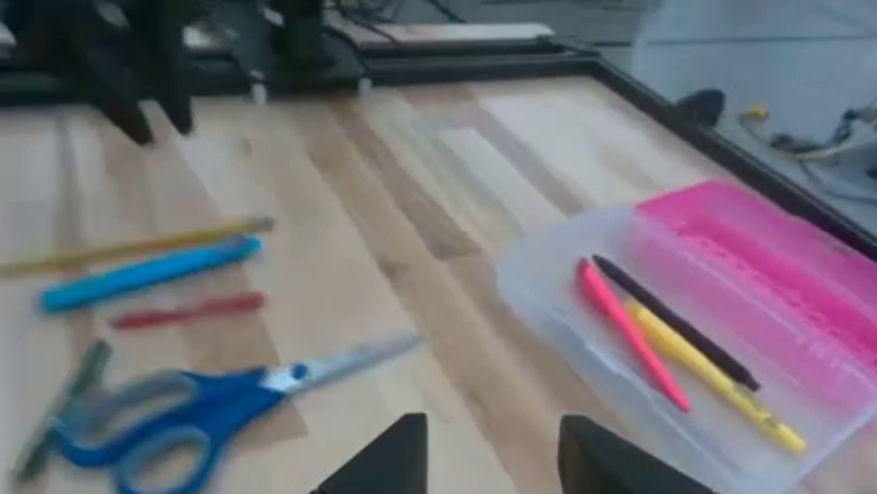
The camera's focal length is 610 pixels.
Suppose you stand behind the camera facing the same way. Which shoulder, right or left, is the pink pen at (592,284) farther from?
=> left
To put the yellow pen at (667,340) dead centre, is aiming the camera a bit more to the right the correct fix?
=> yes
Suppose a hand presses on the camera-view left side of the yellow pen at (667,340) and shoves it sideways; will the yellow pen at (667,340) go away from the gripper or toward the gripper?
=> away from the gripper
